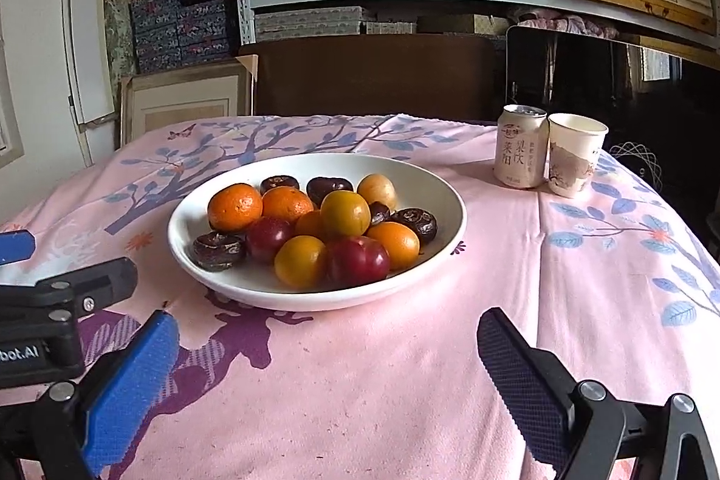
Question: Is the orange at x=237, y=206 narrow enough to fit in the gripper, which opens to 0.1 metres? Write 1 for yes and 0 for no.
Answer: 1

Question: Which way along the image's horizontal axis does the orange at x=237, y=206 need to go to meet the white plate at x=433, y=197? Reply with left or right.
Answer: Right

